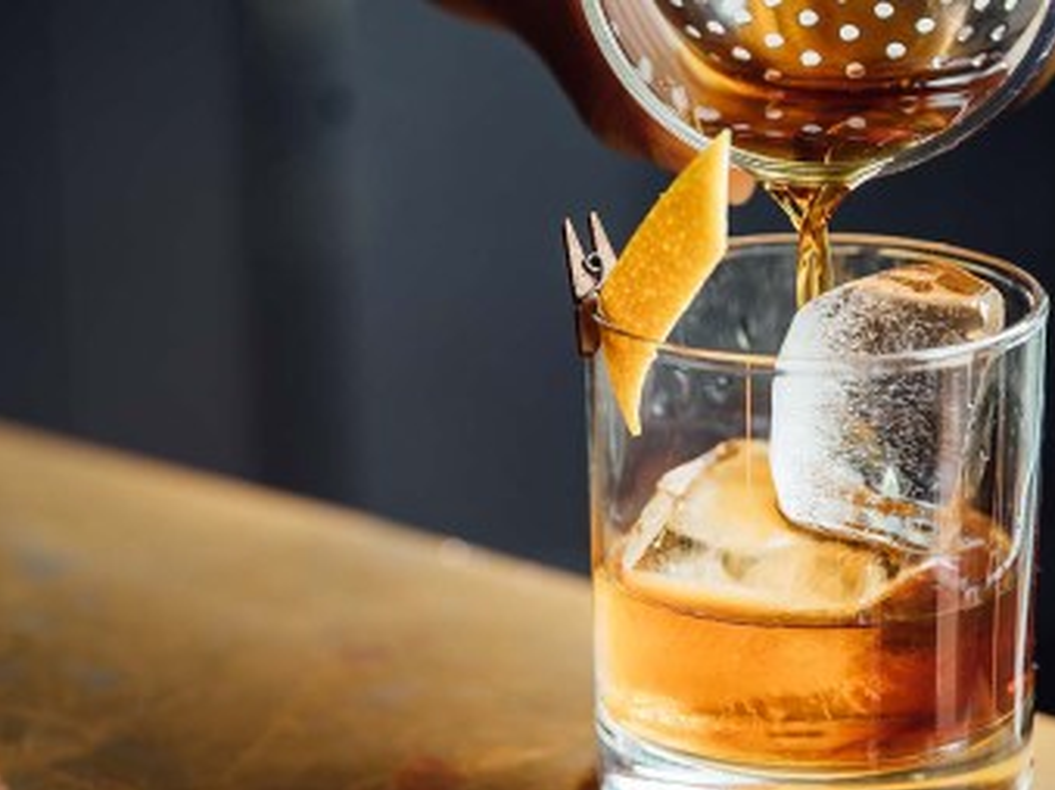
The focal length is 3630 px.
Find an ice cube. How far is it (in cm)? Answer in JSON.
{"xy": [876, 408], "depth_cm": 63.5}
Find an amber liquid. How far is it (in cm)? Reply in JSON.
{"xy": [810, 639], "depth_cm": 64.2}
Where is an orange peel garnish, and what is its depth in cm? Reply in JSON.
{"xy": [664, 272], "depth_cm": 65.5}
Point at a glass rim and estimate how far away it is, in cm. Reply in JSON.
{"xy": [869, 362], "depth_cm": 63.1}
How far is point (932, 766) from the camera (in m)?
0.66
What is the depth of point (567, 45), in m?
0.78
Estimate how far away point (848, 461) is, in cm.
63.9
